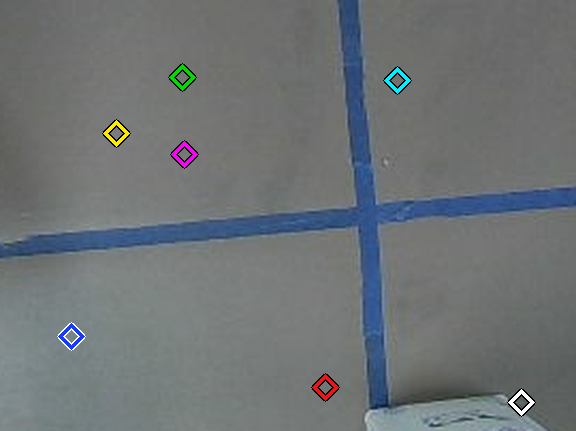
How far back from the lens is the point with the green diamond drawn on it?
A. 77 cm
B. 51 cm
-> B.
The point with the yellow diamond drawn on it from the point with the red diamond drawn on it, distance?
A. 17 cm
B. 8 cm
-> A.
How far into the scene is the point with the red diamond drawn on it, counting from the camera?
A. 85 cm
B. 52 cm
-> B.
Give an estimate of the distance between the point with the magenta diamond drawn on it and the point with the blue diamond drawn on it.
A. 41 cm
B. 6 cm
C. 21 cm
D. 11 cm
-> D.
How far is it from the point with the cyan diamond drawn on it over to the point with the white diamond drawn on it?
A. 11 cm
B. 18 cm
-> B.
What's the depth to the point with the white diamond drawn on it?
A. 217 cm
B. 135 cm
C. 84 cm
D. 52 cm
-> D.
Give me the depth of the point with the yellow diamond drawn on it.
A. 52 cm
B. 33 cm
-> A.
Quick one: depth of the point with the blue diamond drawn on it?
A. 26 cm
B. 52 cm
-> B.
